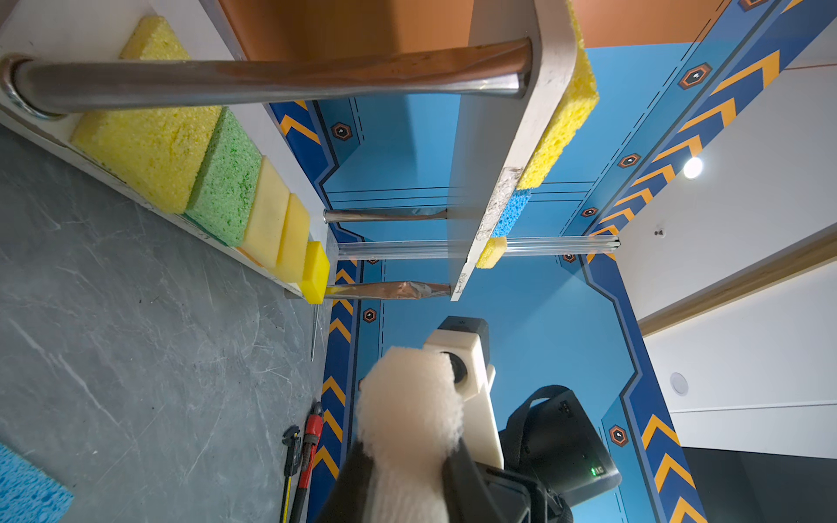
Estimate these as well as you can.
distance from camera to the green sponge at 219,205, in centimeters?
I'd say 28.3 cm.

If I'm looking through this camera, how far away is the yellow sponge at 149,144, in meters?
Somewhere near 0.214 m.

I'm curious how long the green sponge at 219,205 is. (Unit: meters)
My estimate is 0.114 m.

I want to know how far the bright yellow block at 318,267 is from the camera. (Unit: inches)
Close to 20.6 in.

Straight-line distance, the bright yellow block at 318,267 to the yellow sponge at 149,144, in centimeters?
About 32.6 cm, straight-line.

